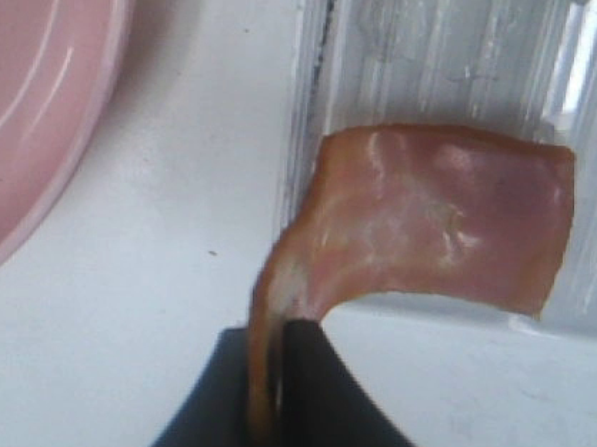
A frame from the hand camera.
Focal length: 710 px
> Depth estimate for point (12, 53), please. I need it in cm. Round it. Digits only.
15
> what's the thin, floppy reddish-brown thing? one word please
bacon
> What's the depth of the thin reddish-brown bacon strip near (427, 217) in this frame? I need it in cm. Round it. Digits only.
16
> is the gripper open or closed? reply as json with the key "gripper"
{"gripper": "closed"}
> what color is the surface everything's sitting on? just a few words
a plain white surface
